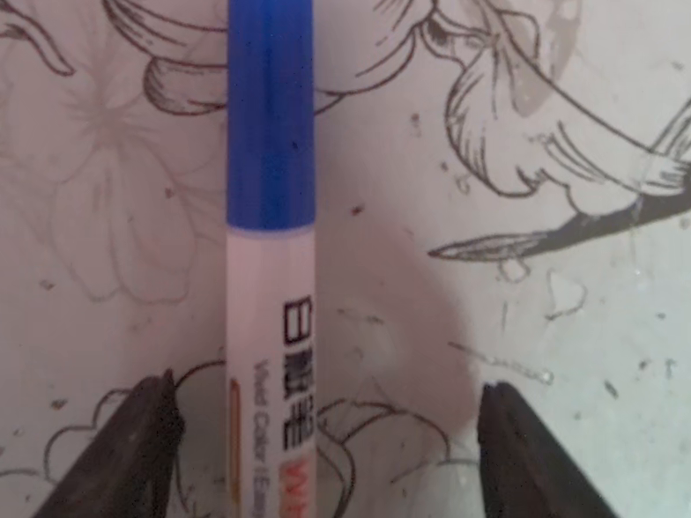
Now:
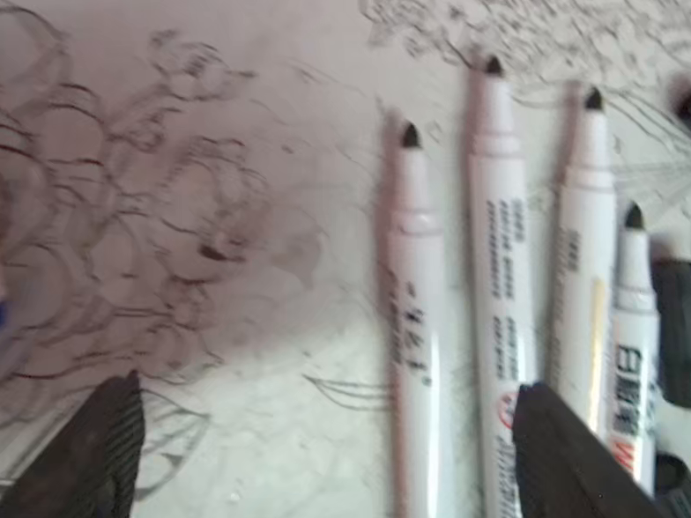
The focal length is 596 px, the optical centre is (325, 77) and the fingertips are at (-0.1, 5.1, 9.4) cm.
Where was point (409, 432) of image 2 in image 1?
out of view
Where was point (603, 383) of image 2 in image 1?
out of view
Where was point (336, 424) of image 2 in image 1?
out of view
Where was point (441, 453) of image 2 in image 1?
out of view
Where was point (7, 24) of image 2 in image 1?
[455, 481]
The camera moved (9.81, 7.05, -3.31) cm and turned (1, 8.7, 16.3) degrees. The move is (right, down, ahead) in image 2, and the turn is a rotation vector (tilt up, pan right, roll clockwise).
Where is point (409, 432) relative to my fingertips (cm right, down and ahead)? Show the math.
Same point in image 1: out of view, so can't triangulate
Depth by eye ≈ 14.2 cm
Right of the camera ≈ 2.0 cm
Down from the camera ≈ 7.9 cm
Offset = (right, down, depth) - fingertips = (2.0, 7.9, 14.2) - (-0.1, 5.1, 9.4) = (2.1, 2.8, 4.8) cm
Between the fingers? no
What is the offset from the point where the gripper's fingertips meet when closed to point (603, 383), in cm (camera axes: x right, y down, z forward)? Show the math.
Same point in image 1: out of view, so can't triangulate
Depth by eye ≈ 14.9 cm
Right of the camera ≈ 7.0 cm
Down from the camera ≈ 7.2 cm
Offset = (right, down, depth) - fingertips = (7.0, 7.2, 14.9) - (-0.1, 5.1, 9.4) = (7.1, 2.1, 5.5) cm
Between the fingers? no
